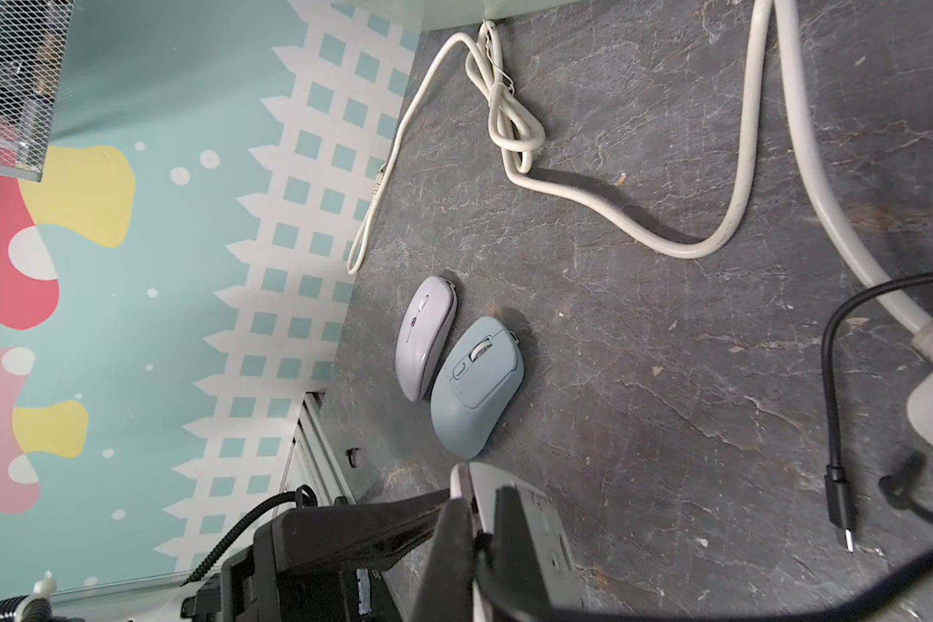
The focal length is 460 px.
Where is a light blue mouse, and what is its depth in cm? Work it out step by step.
Position in the image: (479, 380)
Edges: (441, 441), (507, 330)
Apparent size = √((507 − 441)² + (441 − 330)²) = 129 px
Actual size ≈ 9.6 cm
Depth = focal length × actual size ÷ apparent size = 460 × 9.6 ÷ 129 = 34.2 cm
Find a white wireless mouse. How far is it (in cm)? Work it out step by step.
Position in the image: (425, 326)
Edges: (403, 392), (442, 278)
Apparent size = √((442 − 403)² + (392 − 278)²) = 120 px
Actual size ≈ 10.8 cm
Depth = focal length × actual size ÷ apparent size = 460 × 10.8 ÷ 120 = 41.4 cm
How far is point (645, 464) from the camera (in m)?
0.243
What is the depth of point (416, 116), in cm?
55.2
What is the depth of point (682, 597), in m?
0.216
